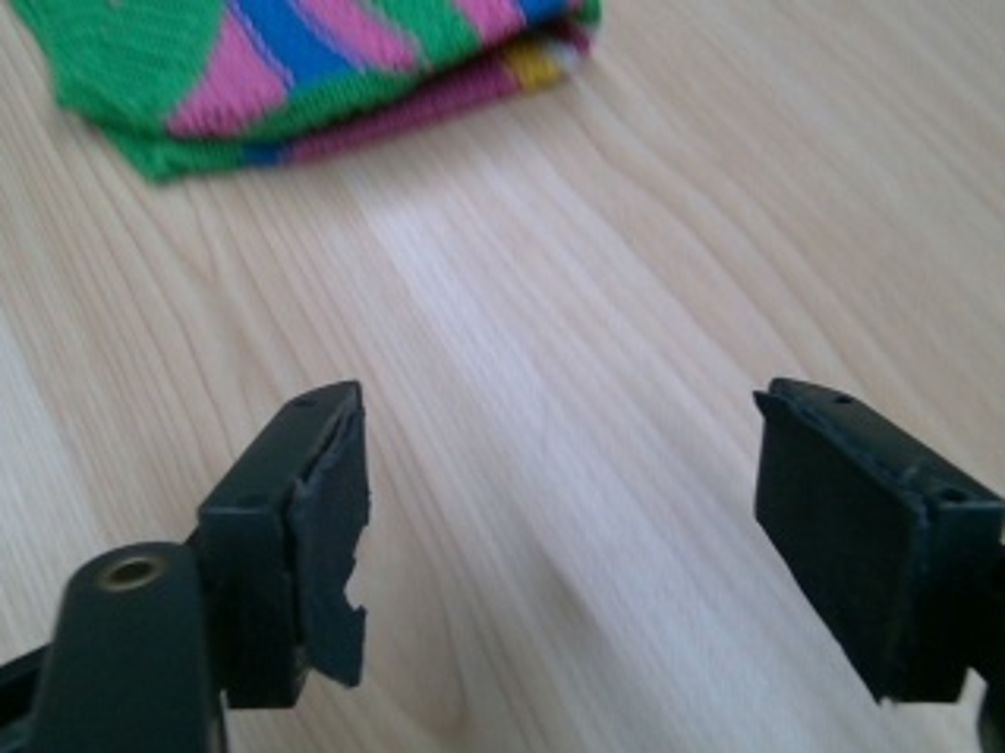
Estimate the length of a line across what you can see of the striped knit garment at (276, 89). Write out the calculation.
Actual size ≈ 11.6 cm
Endpoints: (55, 89), (527, 89)
Size in pixels = 527 − 55 = 472 px
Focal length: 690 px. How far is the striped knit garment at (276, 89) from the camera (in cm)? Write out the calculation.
Distance from the camera = focal length × actual size ÷ size in pixels = 690 × 11.6 ÷ 472 = 17.0 cm
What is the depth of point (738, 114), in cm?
21.0
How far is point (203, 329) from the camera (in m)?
0.145
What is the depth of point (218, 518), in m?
0.065
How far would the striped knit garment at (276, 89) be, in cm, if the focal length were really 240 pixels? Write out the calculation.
Distance from the camera = focal length × actual size ÷ size in pixels = 240 × 11.6 ÷ 472 = 5.9 cm
